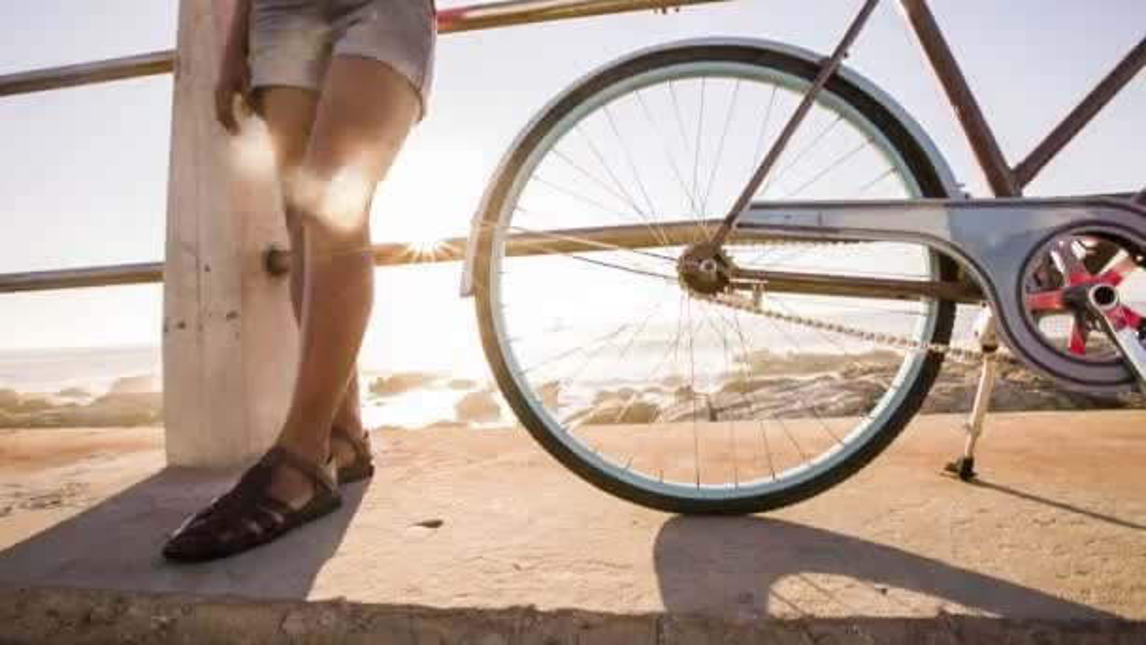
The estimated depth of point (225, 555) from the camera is 92 centimeters.
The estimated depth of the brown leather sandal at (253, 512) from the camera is 97 centimeters.
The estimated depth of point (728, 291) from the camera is 109 centimeters.
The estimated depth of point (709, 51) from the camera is 110 centimeters.
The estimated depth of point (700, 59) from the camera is 111 centimeters.
